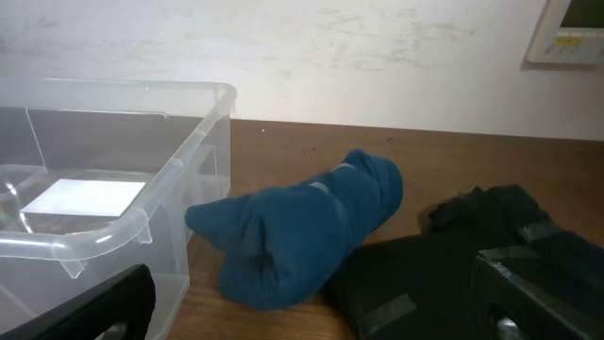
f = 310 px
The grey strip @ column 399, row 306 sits 0.153 metres from the gripper's fingertips.
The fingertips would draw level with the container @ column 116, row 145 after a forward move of 0.329 metres.
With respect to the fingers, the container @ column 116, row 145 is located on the left.
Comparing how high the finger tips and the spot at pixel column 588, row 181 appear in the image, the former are lower.
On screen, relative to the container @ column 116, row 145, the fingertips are lower.
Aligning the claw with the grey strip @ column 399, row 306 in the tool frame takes 0.070 metres to the right and 0.107 metres down.
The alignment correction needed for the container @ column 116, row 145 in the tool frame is 0.259 metres to the left and 0.077 metres down.
